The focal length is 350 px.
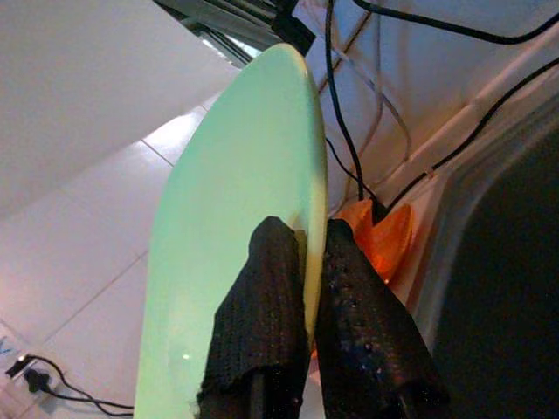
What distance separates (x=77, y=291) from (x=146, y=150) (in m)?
0.429

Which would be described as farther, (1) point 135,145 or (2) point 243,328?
(1) point 135,145

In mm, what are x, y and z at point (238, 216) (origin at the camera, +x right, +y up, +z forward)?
(-19, -4, 163)

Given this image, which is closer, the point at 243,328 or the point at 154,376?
the point at 243,328

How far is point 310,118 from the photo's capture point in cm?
9.3

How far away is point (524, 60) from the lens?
0.367 m

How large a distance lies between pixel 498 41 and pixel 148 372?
387 mm

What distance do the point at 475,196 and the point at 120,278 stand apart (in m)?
0.770

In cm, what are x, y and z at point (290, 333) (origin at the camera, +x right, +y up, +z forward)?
(0.2, -2.2, 6.0)

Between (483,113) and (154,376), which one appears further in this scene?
(483,113)

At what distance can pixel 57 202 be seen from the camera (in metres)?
0.850

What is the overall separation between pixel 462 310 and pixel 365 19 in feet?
1.109

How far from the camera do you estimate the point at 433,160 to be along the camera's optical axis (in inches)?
18.55

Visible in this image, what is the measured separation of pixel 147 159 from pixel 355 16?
75.8cm

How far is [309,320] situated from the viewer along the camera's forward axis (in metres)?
0.072

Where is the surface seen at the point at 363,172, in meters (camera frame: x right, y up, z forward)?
(0.132, 0.053, 0.544)

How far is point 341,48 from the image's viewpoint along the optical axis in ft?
1.452

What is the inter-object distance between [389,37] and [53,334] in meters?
0.817

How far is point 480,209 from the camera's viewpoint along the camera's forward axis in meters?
0.329

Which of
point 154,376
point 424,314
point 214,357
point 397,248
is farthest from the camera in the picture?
point 397,248

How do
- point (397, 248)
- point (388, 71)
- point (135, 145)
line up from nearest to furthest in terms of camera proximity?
point (397, 248), point (388, 71), point (135, 145)

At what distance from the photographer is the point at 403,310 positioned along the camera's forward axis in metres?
0.067

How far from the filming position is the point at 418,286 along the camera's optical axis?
0.993ft
